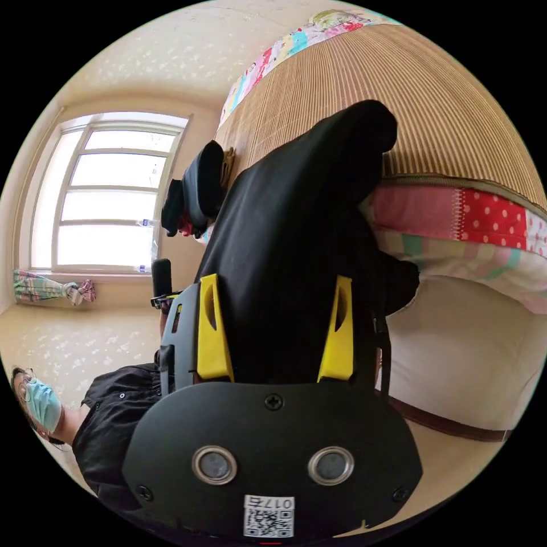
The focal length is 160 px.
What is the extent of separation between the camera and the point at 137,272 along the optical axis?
1.24 m

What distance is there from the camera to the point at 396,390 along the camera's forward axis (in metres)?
0.55

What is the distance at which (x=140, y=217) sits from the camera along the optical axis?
1195mm

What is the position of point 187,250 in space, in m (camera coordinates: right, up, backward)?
(-0.868, 0.287, -1.433)

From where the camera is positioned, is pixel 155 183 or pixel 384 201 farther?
pixel 155 183

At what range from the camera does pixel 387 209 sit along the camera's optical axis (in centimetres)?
15.2

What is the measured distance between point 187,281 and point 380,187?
5.599ft

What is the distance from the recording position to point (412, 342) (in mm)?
527

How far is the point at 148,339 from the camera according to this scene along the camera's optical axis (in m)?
0.86

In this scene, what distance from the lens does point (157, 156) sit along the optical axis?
3.676 feet

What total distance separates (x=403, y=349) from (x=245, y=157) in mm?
1026

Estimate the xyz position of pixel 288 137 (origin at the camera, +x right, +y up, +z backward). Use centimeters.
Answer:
(3.1, 32.4, -27.6)

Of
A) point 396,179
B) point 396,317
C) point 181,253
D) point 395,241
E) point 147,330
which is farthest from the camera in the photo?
point 181,253

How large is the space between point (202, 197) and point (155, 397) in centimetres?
63.6

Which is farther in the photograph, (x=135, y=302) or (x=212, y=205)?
(x=135, y=302)

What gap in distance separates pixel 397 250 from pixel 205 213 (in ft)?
1.99

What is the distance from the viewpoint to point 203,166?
19.41 inches

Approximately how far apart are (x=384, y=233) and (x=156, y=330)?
140.5cm

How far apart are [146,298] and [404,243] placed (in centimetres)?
182.4

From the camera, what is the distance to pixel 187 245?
1427mm

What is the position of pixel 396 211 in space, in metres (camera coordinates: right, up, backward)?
(0.142, 0.080, -0.143)

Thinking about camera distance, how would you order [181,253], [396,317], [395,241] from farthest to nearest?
[181,253] → [396,317] → [395,241]

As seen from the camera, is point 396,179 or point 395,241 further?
point 395,241
